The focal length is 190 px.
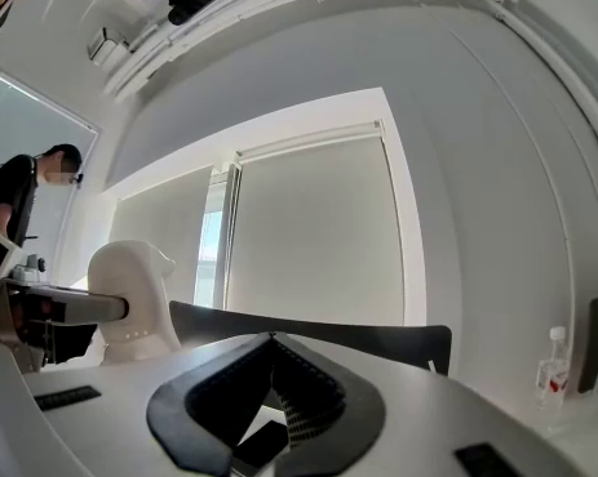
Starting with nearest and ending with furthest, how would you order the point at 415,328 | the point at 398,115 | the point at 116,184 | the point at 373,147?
the point at 415,328 < the point at 398,115 < the point at 373,147 < the point at 116,184

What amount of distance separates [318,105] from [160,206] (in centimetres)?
109.6

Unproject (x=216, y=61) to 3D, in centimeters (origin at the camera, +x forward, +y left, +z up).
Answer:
(117.1, 63.0, 146.9)

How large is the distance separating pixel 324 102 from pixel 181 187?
928 mm

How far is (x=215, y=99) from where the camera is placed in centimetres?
94.4

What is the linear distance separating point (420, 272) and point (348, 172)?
485mm

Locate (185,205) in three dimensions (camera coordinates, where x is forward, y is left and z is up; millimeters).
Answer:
(981, 639, 188)

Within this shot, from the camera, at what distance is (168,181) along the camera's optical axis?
43.80 inches

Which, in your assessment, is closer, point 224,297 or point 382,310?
point 382,310

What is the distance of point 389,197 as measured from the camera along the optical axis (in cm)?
71.0

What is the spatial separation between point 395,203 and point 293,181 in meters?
0.430

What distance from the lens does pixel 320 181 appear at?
80.9cm

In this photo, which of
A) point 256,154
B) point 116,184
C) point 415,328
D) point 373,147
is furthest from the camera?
point 116,184

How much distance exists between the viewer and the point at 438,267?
0.435 meters

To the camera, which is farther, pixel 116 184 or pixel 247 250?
pixel 116 184

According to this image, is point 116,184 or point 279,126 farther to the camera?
point 116,184

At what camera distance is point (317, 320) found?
67.6cm

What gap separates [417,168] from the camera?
0.509m

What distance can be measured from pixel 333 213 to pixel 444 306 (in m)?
0.484

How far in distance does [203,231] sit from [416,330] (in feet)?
3.064

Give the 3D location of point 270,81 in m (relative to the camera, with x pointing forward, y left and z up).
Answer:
(0.822, 0.122, 0.796)

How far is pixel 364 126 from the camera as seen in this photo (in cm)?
79.1

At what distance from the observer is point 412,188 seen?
50.0cm
